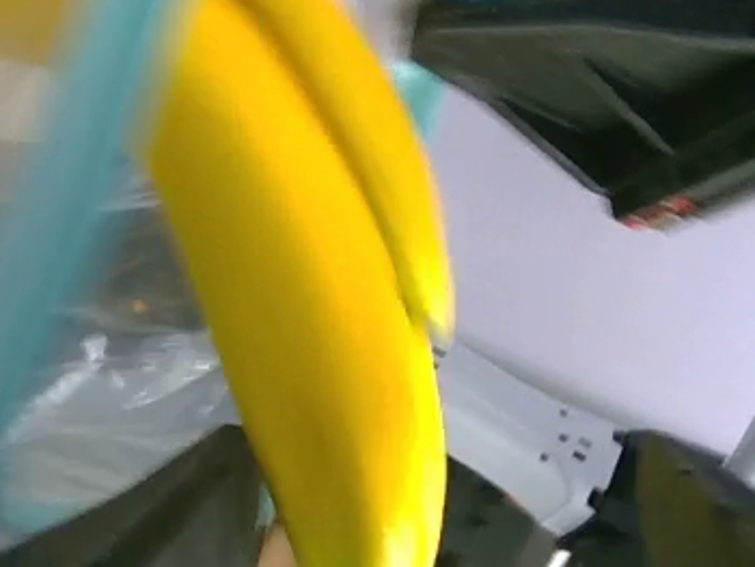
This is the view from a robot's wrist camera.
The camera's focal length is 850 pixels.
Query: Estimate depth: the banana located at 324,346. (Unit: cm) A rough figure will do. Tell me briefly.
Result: Close to 11cm.
